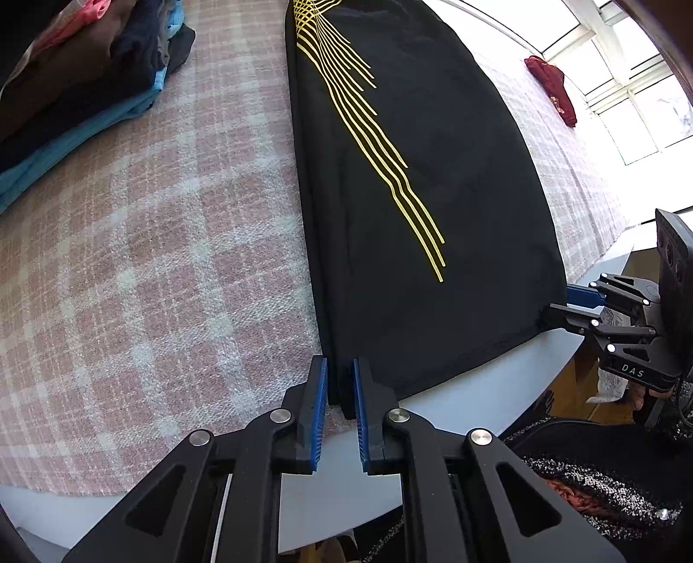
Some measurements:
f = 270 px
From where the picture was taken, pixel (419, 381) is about 15.1 centimeters away.
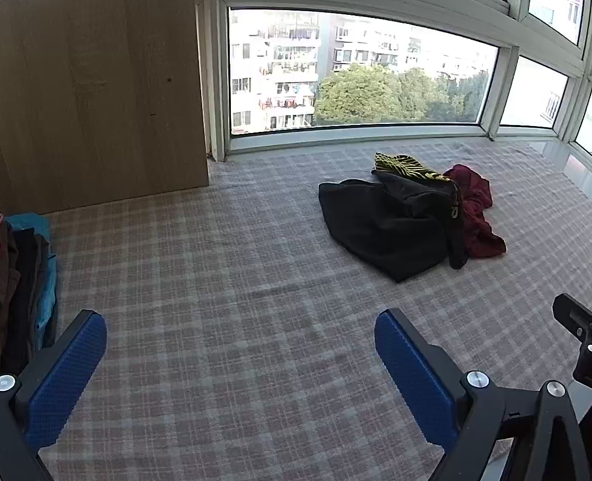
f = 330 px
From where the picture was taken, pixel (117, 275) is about 41.7 centimeters away.
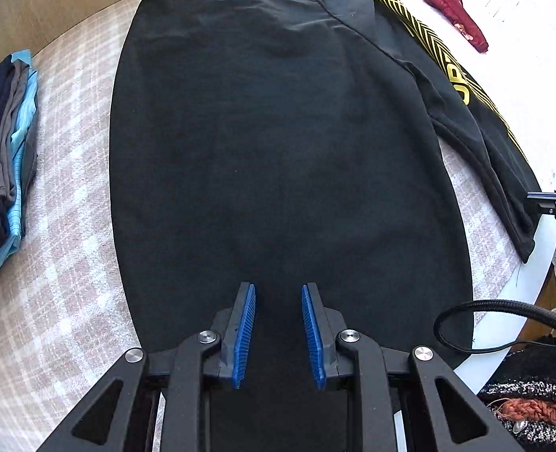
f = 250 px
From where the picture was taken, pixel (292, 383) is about 11.7 centimeters away.
